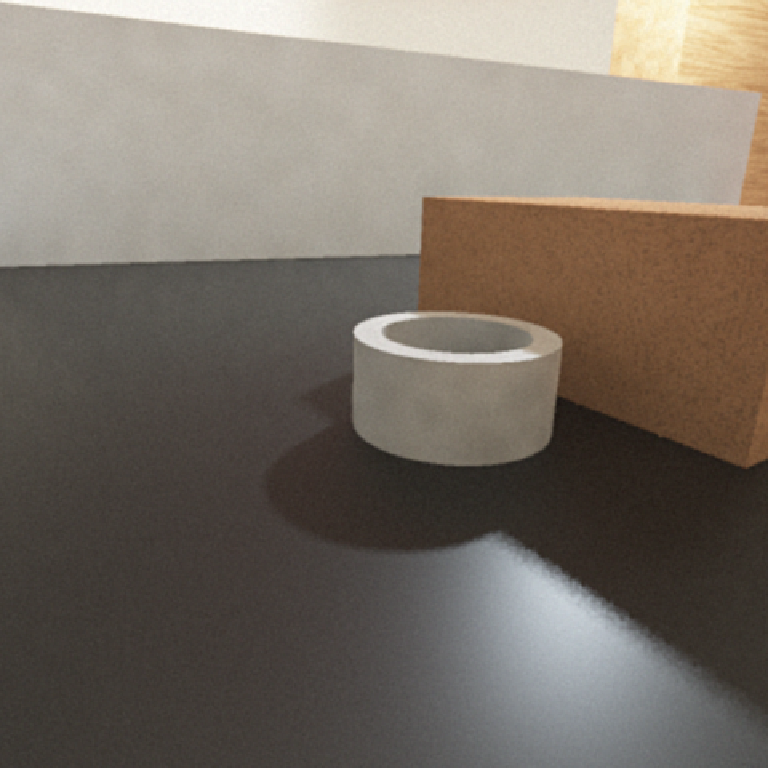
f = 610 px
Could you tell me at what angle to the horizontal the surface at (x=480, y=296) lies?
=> 90°.
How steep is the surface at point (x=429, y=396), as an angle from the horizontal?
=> 90°.
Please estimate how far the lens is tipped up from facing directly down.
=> 71°.
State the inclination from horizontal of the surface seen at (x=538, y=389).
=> 90°.
